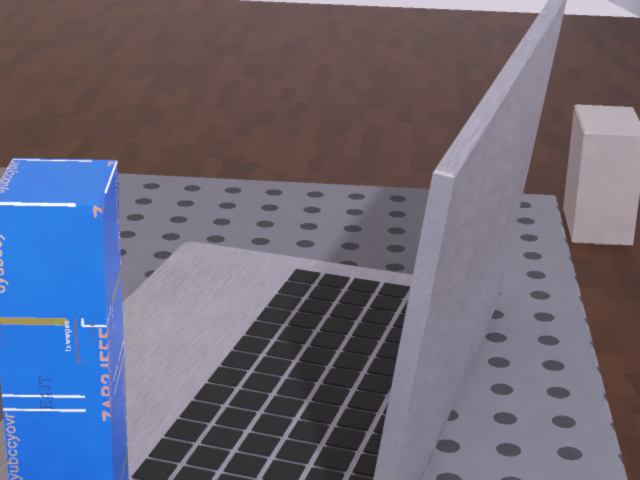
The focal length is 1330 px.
Query: The surface at (388, 111) is how far from the laptop at pixel (330, 331)?
Result: 3.12 metres.
Query: The surface at (107, 379) is how far from the surface at (636, 374)?
Result: 2.07 metres.
Query: The surface at (242, 279) is how far from the surface at (79, 323)?
Result: 0.34 metres.
Query: The surface at (218, 85) is how far from the surface at (610, 97)?
Result: 1.19 metres.
Query: depth from camera for the laptop at pixel (330, 331)
Result: 0.75 metres.
Query: Tell me whether the surface at (636, 374) is closer to the camera than the surface at (79, 323). Yes or no?
Result: No.
Query: Guess how far the surface at (388, 111) is from the lens.
Result: 3.84 metres.
